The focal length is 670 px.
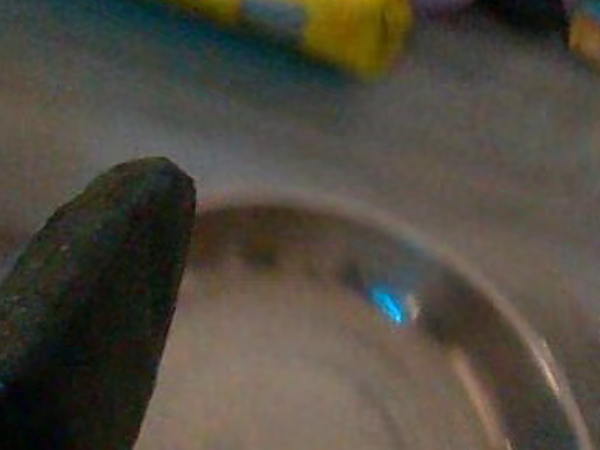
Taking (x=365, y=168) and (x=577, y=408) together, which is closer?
(x=577, y=408)

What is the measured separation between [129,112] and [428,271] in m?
0.135

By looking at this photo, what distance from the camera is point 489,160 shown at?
12.67 inches

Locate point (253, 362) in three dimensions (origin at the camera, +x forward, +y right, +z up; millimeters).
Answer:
(191, -13, -38)

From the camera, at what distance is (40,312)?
64 millimetres

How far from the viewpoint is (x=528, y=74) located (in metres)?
0.406

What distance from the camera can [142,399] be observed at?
84 mm

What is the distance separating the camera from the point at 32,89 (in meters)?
0.260

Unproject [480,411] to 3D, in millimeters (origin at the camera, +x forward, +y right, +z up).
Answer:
(208, 56, -57)

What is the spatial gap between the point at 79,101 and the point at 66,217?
0.199 meters

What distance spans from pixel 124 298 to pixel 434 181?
9.25 inches

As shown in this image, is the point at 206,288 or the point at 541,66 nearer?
the point at 206,288

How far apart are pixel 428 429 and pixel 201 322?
73 millimetres

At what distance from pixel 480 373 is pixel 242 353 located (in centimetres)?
7.8

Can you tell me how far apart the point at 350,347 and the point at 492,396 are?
47 mm

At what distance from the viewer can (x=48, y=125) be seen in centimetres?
24.8

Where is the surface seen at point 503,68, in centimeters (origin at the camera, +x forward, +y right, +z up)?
(40.3, 12.8, 9.9)

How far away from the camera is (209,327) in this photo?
19.4cm

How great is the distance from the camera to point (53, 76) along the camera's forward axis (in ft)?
0.882

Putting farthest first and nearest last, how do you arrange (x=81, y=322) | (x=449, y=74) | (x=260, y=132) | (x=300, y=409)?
(x=449, y=74), (x=260, y=132), (x=300, y=409), (x=81, y=322)

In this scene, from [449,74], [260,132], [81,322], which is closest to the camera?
[81,322]

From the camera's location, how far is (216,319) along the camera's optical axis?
7.73 inches
